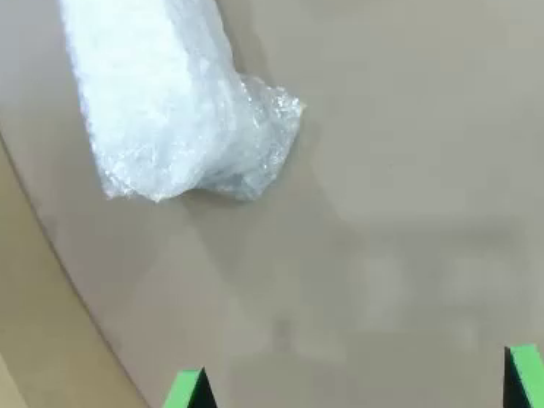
Between the surface at <149, 322> and the surface at <221, 158>, the one closer to the camera is the surface at <221, 158>.
The actual distance between the surface at <263, 326> and the surface at <303, 130> is close to 3.9 inches.
The camera is separated from the surface at <271, 301> by 10.1 inches.
From the surface at <271, 301> to the surface at <32, 329> it is 4.7 inches.
